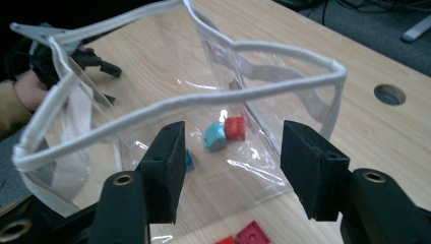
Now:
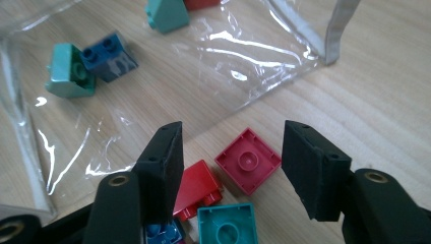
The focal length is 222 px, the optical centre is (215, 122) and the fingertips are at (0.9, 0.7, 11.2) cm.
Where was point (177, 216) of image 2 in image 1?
out of view
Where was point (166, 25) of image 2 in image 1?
[213, 146]
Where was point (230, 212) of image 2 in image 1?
out of view
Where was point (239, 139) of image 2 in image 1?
[249, 225]
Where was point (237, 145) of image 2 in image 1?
[248, 229]
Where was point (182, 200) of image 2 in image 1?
out of view
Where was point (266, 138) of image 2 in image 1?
[263, 227]
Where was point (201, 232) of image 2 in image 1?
out of view
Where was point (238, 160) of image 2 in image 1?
[247, 237]
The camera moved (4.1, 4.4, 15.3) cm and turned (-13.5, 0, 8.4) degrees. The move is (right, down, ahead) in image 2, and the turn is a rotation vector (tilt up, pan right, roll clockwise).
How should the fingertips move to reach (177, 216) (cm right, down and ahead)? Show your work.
Same point in image 1: out of view, so can't triangulate
Depth ≈ 12.3 cm
Right of the camera = (x − centre x) × depth ÷ focal length = (177 − 215) × 12.3 ÷ 222 = -2.1 cm
Down from the camera = (y − centre y) × depth ÷ focal length = (216 − 122) × 12.3 ÷ 222 = 5.2 cm
Offset = (right, down, depth) − fingertips = (-2.1, 5.2, 12.3) − (0.9, 0.7, 11.2) = (-3.0, 4.5, 1.1) cm
Would the fingertips close on that exact spot? no
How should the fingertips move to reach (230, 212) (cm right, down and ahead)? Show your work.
Same point in image 1: out of view, so can't triangulate
Depth ≈ 12.7 cm
Right of the camera = (x − centre x) × depth ÷ focal length = (230 − 215) × 12.7 ÷ 222 = 0.9 cm
Down from the camera = (y − centre y) × depth ÷ focal length = (212 − 122) × 12.7 ÷ 222 = 5.1 cm
Offset = (right, down, depth) − fingertips = (0.9, 5.1, 12.7) − (0.9, 0.7, 11.2) = (0.0, 4.4, 1.5) cm
Would the fingertips close on that exact spot? no
